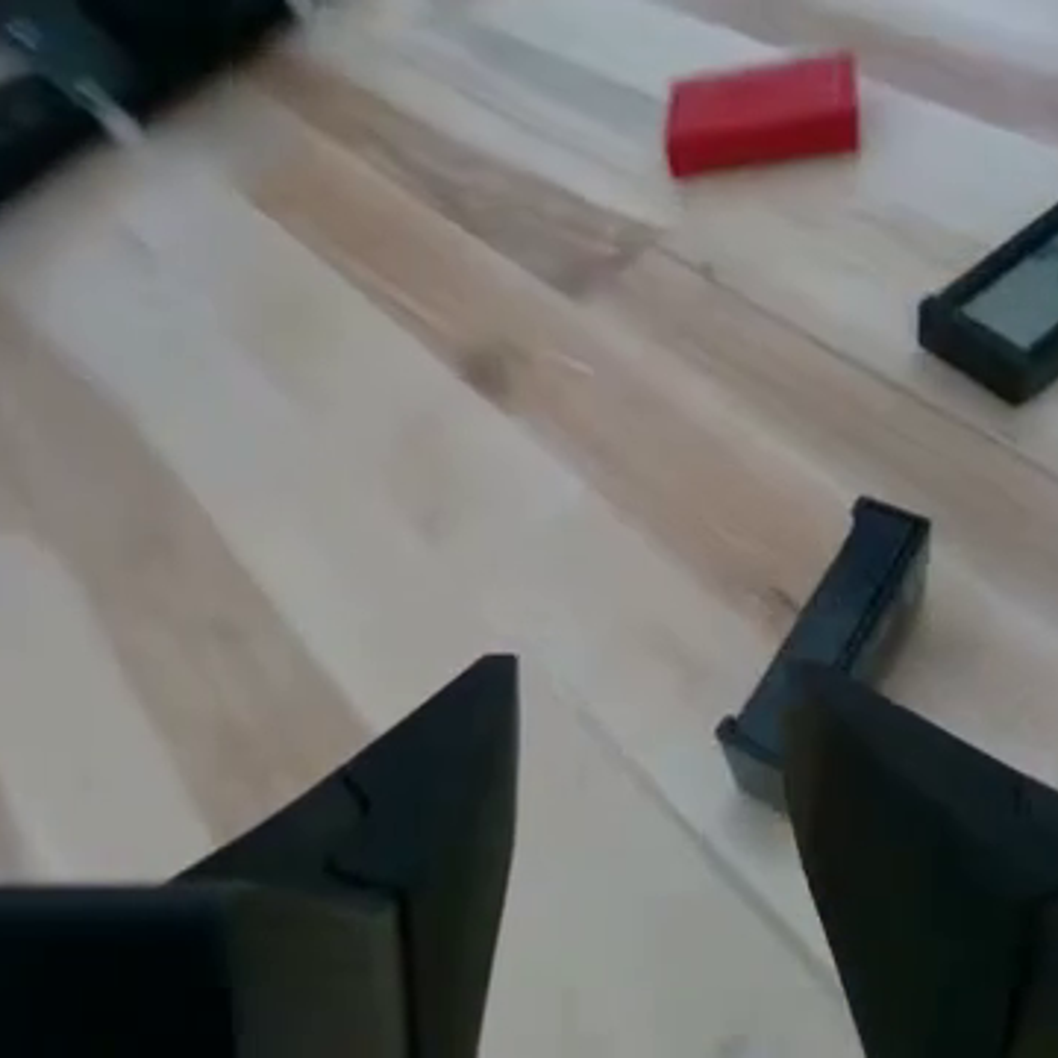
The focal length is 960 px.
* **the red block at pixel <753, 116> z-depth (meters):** 0.309
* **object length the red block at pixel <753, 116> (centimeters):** 6.0
